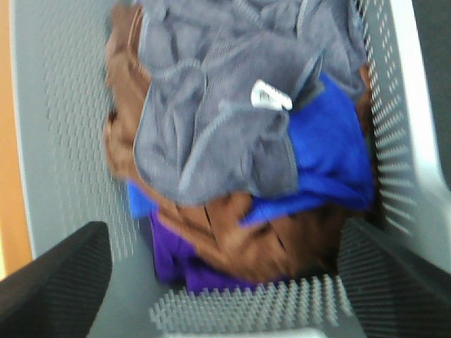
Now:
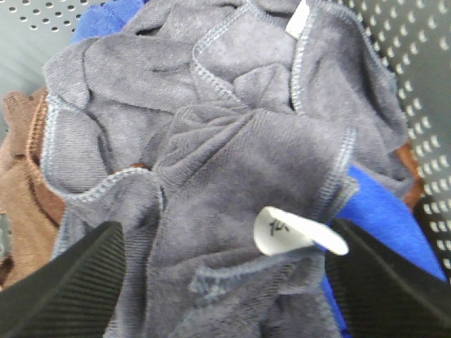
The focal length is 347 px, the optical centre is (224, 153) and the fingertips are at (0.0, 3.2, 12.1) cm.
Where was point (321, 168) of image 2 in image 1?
[297, 71]
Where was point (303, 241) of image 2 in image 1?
[276, 105]
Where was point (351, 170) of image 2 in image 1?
[322, 77]
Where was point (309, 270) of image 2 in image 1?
[279, 123]
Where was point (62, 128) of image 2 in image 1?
[150, 32]
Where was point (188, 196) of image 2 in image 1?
[221, 80]
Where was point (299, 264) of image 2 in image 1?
[274, 118]
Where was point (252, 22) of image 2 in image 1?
out of view
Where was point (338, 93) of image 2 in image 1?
[326, 26]
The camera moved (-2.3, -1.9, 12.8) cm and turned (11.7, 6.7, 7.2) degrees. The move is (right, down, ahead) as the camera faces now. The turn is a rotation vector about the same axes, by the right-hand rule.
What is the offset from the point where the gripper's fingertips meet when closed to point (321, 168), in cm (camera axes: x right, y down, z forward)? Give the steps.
Match in image 1: (297, 71)
Lens distortion: small
Corrected for the turn = (297, 71) rotated by (-11.7, -6.7, -7.2) degrees = (248, 138)
Disparity in x = 248 - 321 = -73 px
Pixels from centre = 248 - 224 = 24 px
Depth = (focal length × move right - pixels from centre × move ahead) / disparity = (347 × (-2.3) - 24 × 12.8) / (-73) = (-798.1 - 307.2) / (-73) = -1105.3 / (-73) = 15.1 cm
Right of the camera = (x - centre x) × depth / focal length = (321 - 224) × 15.1 / 347 = 4.2 cm
Down from the camera = (y - centre y) × depth / focal length = (168 - 153) × 15.1 / 347 = 0.7 cm
From the fingertips = (right, down, depth) - fingertips = (4.2, 0.7, 15.1) - (0.0, 3.2, 12.1) = (4.2, -2.5, 3.0) cm
Is that point where the fingertips would close? no
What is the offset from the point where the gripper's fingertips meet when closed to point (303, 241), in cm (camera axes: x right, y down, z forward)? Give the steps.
Match in image 1: (276, 105)
Lens distortion: small
Corrected for the turn = (276, 105) rotated by (-11.7, -6.7, -7.2) degrees = (233, 173)
Disparity in x = 233 - 303 = -70 px
Pixels from centre = 233 - 224 = 9 px
Depth = (focal length × move right - pixels from centre × move ahead) / disparity = (347 × (-2.3) - 9 × 12.8) / (-70) = (-798.1 - 115.2) / (-70) = -913.3 / (-70) = 13.0 cm
Right of the camera = (x - centre x) × depth / focal length = (303 - 224) × 13.0 / 347 = 3.0 cm
Down from the camera = (y - centre y) × depth / focal length = (241 - 153) × 13.0 / 347 = 3.3 cm
From the fingertips = (right, down, depth) - fingertips = (3.0, 3.3, 13.0) - (0.0, 3.2, 12.1) = (3.0, 0.1, 0.9) cm
Is that point where the fingertips would close? maybe
